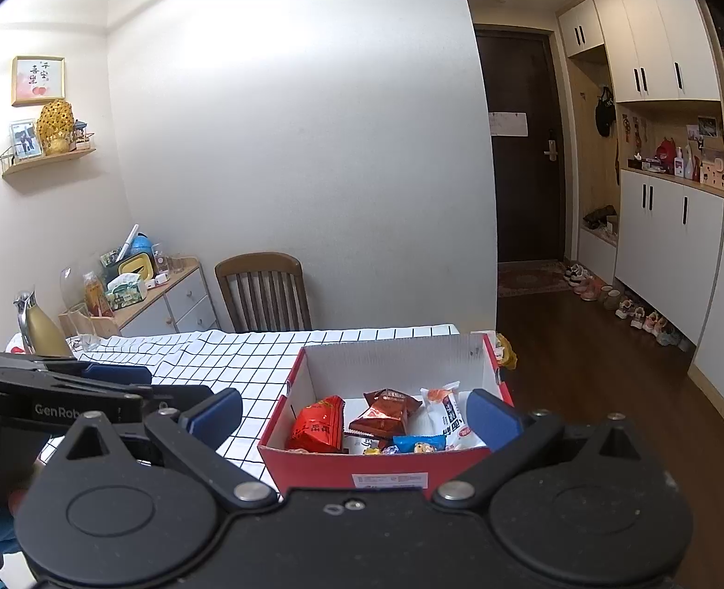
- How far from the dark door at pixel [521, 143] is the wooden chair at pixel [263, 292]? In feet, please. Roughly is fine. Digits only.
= 8
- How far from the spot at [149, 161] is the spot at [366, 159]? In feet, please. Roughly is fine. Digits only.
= 3
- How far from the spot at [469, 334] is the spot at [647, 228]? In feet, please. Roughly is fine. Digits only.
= 6
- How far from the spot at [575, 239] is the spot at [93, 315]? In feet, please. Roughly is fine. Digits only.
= 10
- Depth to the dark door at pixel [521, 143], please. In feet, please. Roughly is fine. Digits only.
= 8
